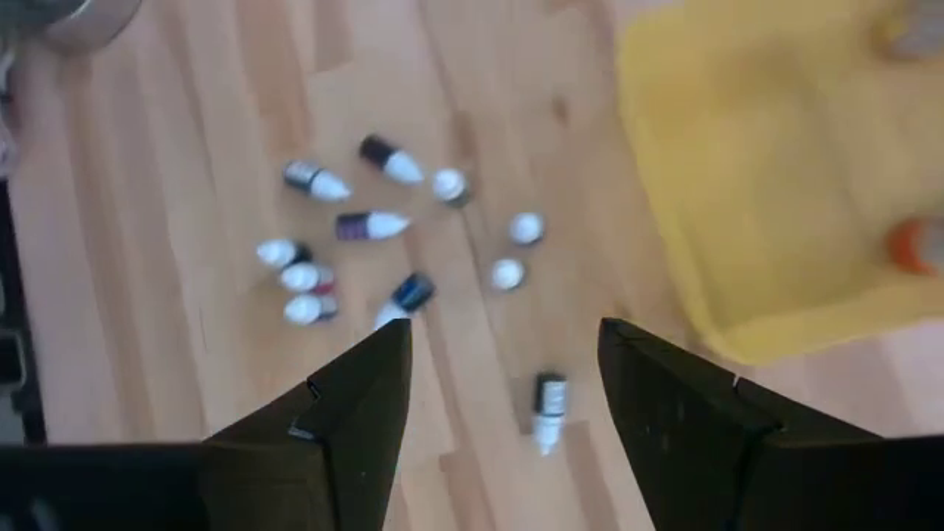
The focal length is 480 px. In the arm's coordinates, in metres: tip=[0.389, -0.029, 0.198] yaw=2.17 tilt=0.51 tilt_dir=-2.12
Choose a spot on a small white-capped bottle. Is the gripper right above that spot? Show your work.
Small white-capped bottle: pixel (552, 382)
Going straight down, the gripper lands at: (557, 324)
Offset right in the image ≈ -0.003 m
Offset up in the image ≈ -0.034 m
Image right, in the arm's axes = (cos(yaw), sin(yaw)) = (cos(2.17), sin(2.17)) = (-0.564, 0.826)
Image up, in the arm's axes = (-sin(yaw), cos(yaw)) = (-0.826, -0.564)
Move = offset right · image right + offset up · image up = -0.003 · (-0.564, 0.826) + (-0.034) · (-0.826, -0.564) = (0.030, 0.017) m
Goal = tip + move = (0.389, -0.029) + (0.030, 0.017) = (0.419, -0.012) m
Length of the move = √(0.030² + 0.017²) = 0.034 m
Lined up (within 0.02 m)? 0.034 ≥ 0.02, so no
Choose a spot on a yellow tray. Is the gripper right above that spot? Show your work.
Yellow tray: pixel (785, 126)
Going straight down, the gripper lands at: (557, 324)
Offset right in the image ≈ 0.141 m
Offset up in the image ≈ 0.123 m
Image right, in the arm's axes = (cos(yaw), sin(yaw)) = (cos(2.17), sin(2.17)) = (-0.564, 0.826)
Image up, in the arm's axes = (-sin(yaw), cos(yaw)) = (-0.826, -0.564)
Move = offset right · image right + offset up · image up = 0.141 · (-0.564, 0.826) + 0.123 · (-0.826, -0.564) = (-0.181, 0.047) m
Goal = tip + move = (0.389, -0.029) + (-0.181, 0.047) = (0.208, 0.018) m
Length of the move = √((-0.181)² + 0.047²) = 0.187 m
Lined up (within 0.02 m)? 0.187 ≥ 0.02, so no
